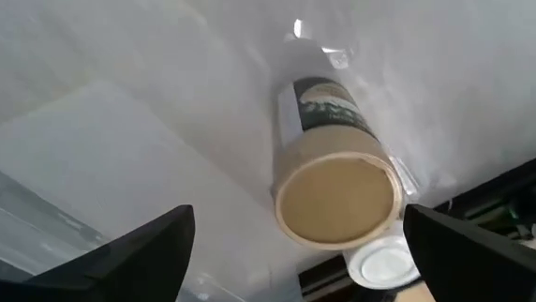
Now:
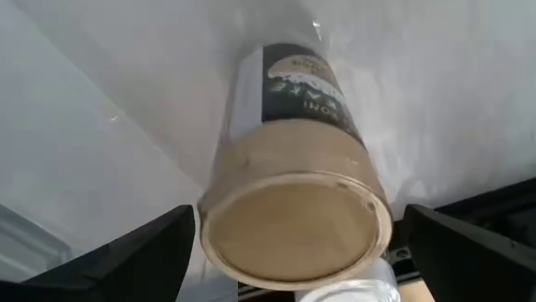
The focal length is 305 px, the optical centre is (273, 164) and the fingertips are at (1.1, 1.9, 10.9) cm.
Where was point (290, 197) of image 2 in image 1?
[330, 170]
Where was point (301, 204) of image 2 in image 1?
[337, 174]
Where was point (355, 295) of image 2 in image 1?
[392, 252]
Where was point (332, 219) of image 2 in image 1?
[359, 186]
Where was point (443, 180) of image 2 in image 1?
[464, 166]
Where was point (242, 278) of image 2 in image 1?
[304, 242]
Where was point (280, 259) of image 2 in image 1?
[330, 221]
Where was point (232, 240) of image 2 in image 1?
[295, 209]
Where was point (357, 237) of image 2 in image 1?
[380, 196]
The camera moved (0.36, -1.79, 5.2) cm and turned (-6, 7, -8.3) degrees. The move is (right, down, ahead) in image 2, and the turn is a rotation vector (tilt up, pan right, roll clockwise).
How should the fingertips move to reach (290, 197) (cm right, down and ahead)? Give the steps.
Match in image 1: (330, 170)
Lens distortion: small
Without the rotation = (330, 170) rotated by (6, -7, 8.3) degrees = (293, 144)
Parallax in y = 144 − 197 = -53 px
Pixels from centre = 144 − 164 = -20 px
Depth = (focal length × move down − pixels from centre × move ahead) ÷ parallax = (305 × (-1.79) − (-20) × 5.2) ÷ (-53) = (-545.95 − (-104)) ÷ (-53) = -441.95 ÷ (-53) = 8.3 cm
Right of the camera = (x − centre x) × depth ÷ focal length = (290 − 273) × 8.3 ÷ 305 = 0.5 cm
Down from the camera = (y − centre y) × depth ÷ focal length = (197 − 164) × 8.3 ÷ 305 = 0.9 cm
Offset = (right, down, depth) − fingertips = (0.5, 0.9, 8.3) − (1.1, 1.9, 10.9) = (-0.6, -1.0, -2.6) cm
Is that point where the fingertips would close? maybe
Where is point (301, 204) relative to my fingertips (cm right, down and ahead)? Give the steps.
Match in image 1: (337, 174)
Lens distortion: small
Without the rotation = (337, 174) rotated by (6, -7, 8.3) degrees = (299, 149)
Parallax in y = 149 − 204 = -55 px
Pixels from centre = 149 − 164 = -15 px
Depth = (focal length × move down − pixels from centre × move ahead) ÷ parallax = (305 × (-1.79) − (-15) × 5.2) ÷ (-55) = (-545.95 − (-78)) ÷ (-55) = -467.95 ÷ (-55) = 8.5 cm
Right of the camera = (x − centre x) × depth ÷ focal length = (301 − 273) × 8.5 ÷ 305 = 0.8 cm
Down from the camera = (y − centre y) × depth ÷ focal length = (204 − 164) × 8.5 ÷ 305 = 1.1 cm
Offset = (right, down, depth) − fingertips = (0.8, 1.1, 8.5) − (1.1, 1.9, 10.9) = (-0.3, -0.8, -2.4) cm
Is that point where the fingertips would close? maybe
